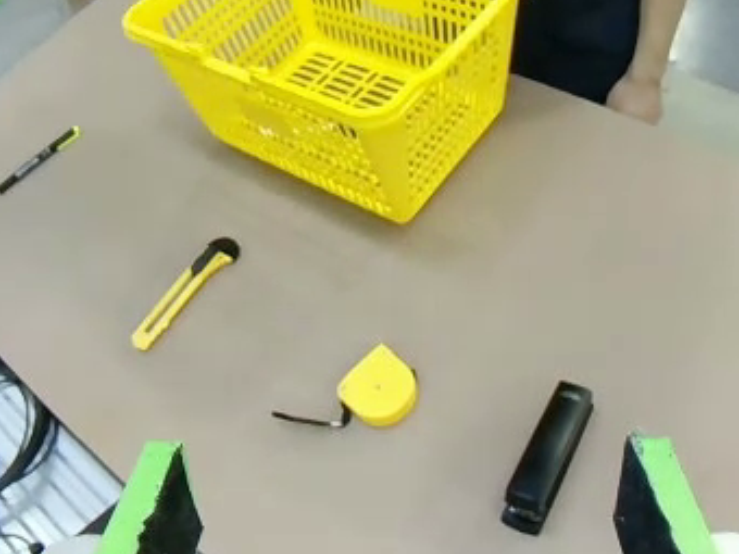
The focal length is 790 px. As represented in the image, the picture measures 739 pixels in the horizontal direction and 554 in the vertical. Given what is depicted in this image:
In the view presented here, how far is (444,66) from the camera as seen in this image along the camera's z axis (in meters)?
0.617

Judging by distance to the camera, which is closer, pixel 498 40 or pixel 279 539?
pixel 279 539

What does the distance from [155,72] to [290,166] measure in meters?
0.322

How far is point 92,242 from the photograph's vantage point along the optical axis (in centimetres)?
84.2

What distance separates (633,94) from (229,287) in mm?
585

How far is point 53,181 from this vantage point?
91.4 cm

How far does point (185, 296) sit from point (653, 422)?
17.76 inches

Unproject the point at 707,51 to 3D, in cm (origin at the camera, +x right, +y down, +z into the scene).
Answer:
(100.9, -66.3, 213.2)

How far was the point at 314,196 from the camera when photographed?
0.814m

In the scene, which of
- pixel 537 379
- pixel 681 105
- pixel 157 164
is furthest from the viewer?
pixel 681 105

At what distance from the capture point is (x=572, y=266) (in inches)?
27.81

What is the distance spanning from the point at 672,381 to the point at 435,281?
0.234 metres

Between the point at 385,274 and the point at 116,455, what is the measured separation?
30.3 cm

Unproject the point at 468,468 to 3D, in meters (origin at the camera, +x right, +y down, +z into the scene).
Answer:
(0.078, 0.155, 0.619)

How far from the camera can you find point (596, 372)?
64.4 centimetres

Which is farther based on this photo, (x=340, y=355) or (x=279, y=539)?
(x=340, y=355)

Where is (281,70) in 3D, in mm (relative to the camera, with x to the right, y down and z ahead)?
(-108, -248, 926)

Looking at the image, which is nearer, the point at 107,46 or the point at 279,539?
the point at 279,539

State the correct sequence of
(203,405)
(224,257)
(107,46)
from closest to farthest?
(203,405) < (224,257) < (107,46)

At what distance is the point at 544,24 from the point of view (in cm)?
95.1

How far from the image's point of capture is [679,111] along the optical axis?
6.620 ft

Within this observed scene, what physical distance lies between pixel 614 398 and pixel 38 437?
63.5cm

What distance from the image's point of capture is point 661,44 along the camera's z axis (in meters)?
0.926
